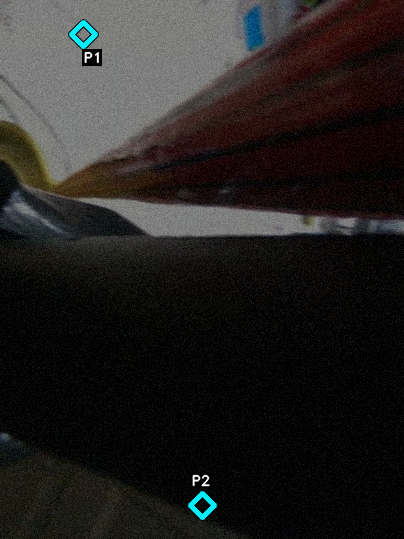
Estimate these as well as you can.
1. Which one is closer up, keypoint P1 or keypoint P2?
keypoint P2
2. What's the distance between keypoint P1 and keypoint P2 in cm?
116.6
